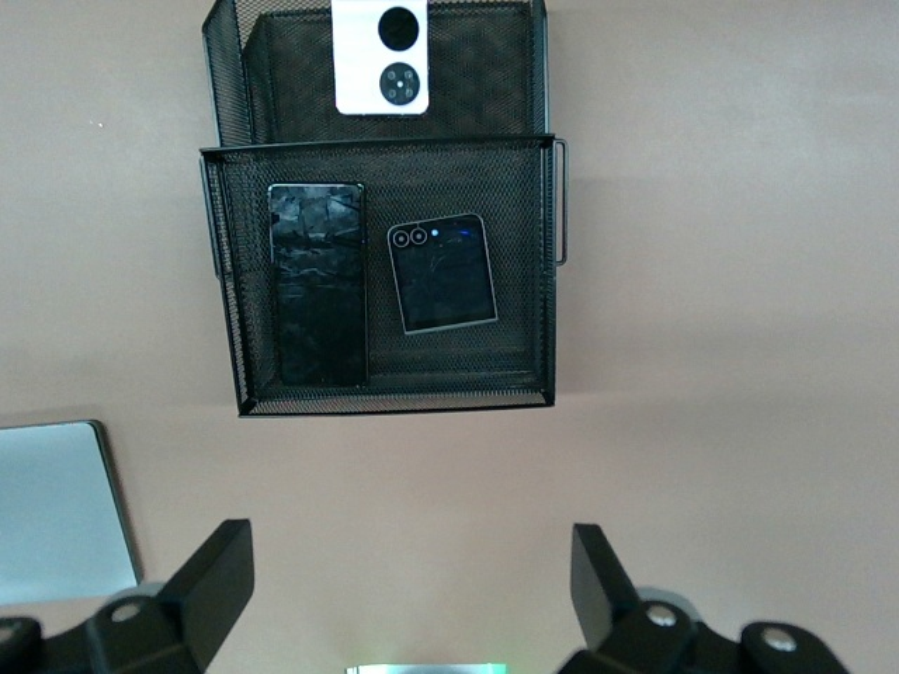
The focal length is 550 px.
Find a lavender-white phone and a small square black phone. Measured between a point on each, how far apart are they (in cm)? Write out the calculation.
Lavender-white phone: at (381, 58), depth ~ 41.9 cm
Small square black phone: at (443, 274), depth ~ 40.3 cm
Difference across the image ~ 17.7 cm
Depth difference = 41.9 - 40.3 = 1.6 cm
Total distance = sqrt(difference across the image**2 + depth difference**2) = sqrt(17.7**2 + 1.6**2) = 17.8 cm
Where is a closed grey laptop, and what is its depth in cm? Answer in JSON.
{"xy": [56, 507], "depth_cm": 60.5}
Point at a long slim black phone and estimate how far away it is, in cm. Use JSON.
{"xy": [319, 285], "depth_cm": 41.4}
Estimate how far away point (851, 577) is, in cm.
62.2
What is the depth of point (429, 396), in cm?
42.7
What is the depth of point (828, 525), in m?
0.607
